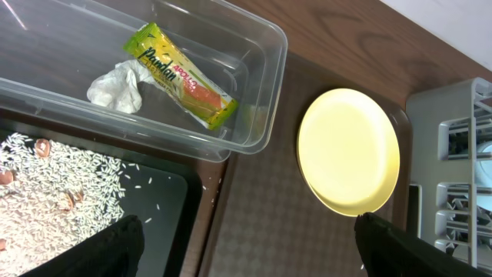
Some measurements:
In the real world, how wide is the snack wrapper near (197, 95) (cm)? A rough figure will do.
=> 4 centimetres
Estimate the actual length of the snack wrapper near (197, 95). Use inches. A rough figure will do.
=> 5 inches
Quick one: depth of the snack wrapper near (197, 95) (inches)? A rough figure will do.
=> 12 inches
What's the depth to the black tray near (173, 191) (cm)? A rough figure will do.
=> 29 centimetres
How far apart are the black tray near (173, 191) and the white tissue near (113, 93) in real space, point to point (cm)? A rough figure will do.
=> 12 centimetres
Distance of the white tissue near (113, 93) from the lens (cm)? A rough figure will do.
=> 25 centimetres
